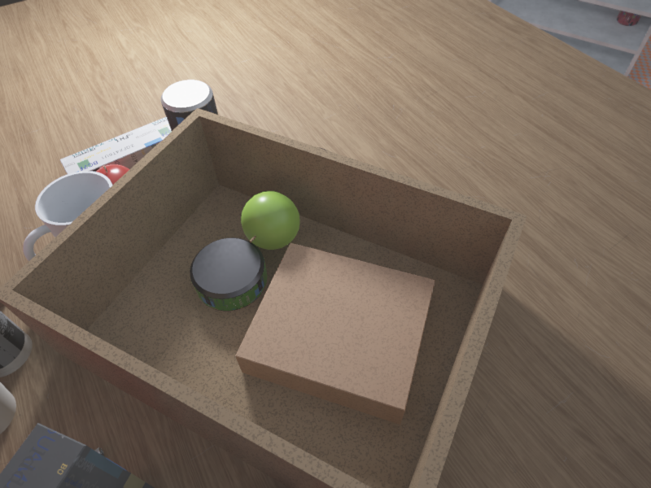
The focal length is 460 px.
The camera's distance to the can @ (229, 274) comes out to 51.8 centimetres.
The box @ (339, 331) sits 46.4 centimetres from the camera.
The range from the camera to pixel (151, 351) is 50.1 centimetres.
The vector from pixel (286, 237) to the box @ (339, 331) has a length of 12.9 centimetres.
